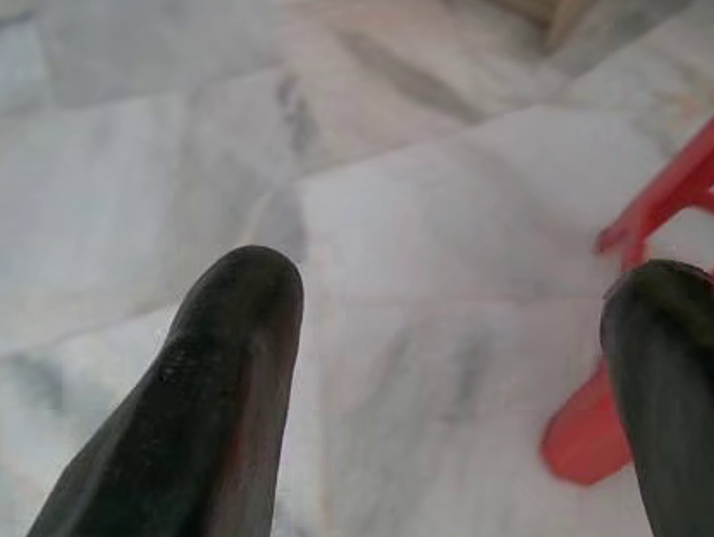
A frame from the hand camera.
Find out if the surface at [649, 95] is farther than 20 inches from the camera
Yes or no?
yes
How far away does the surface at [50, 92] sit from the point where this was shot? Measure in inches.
roughly 37.4 inches
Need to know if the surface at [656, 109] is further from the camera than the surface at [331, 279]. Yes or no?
yes
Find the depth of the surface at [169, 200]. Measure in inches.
roughly 34.6 inches
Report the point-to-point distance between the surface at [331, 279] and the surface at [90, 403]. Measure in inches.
roughly 11.5 inches
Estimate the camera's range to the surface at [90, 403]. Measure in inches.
roughly 29.6 inches
